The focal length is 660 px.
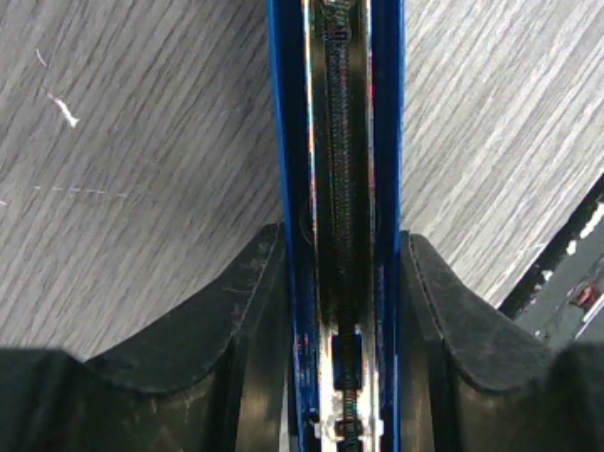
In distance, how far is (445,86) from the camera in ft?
0.481

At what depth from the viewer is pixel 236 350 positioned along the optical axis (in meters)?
0.082

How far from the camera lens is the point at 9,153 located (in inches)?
5.77

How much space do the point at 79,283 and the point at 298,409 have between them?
2.36 inches

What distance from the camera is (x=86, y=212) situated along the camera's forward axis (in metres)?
0.153

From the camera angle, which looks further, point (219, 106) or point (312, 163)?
point (219, 106)

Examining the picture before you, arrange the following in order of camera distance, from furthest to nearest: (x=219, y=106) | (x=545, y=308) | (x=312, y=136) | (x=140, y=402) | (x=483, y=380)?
1. (x=545, y=308)
2. (x=219, y=106)
3. (x=312, y=136)
4. (x=483, y=380)
5. (x=140, y=402)

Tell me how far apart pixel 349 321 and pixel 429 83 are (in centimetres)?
5.6

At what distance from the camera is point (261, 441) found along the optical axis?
0.099 meters

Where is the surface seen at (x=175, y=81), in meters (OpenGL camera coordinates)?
(-0.027, 0.031, -0.142)

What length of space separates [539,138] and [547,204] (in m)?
0.018

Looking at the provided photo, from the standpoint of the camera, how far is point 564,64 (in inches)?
5.75

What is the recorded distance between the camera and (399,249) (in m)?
0.130

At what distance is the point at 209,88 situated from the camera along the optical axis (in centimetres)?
14.3

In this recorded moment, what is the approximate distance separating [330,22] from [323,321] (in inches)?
2.34

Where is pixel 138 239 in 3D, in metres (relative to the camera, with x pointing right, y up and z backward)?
(-0.038, -0.003, -0.157)

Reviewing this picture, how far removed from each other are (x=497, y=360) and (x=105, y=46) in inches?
4.10

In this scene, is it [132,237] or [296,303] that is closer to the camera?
[296,303]

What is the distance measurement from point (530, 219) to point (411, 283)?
0.221ft

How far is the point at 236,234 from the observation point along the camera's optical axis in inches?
6.22

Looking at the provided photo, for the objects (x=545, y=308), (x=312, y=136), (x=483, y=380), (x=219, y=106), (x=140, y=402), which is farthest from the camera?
(x=545, y=308)

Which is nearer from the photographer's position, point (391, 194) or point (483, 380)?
point (483, 380)

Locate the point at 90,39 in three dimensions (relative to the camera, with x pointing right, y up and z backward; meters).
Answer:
(-0.044, 0.039, -0.138)
